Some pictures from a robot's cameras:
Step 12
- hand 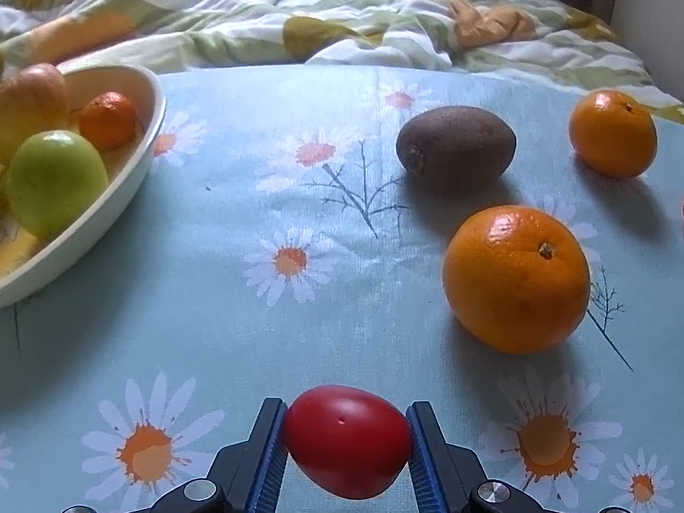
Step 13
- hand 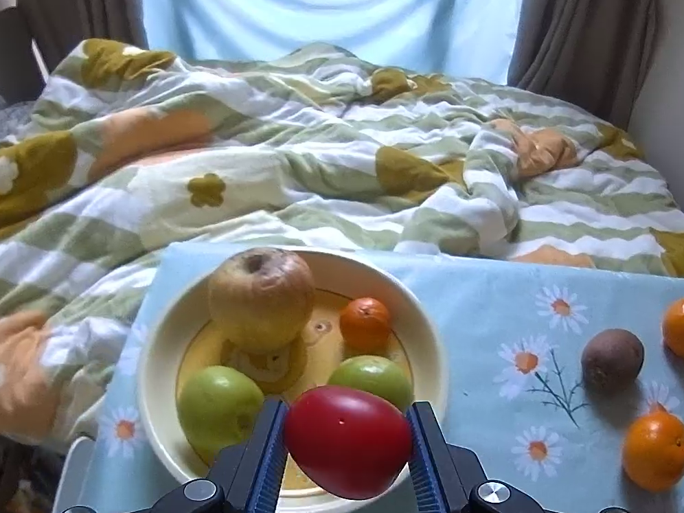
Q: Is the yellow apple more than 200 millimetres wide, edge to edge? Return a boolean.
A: False
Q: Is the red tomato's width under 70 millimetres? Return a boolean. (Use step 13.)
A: True
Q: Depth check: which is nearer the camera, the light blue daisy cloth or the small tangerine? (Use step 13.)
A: The small tangerine.
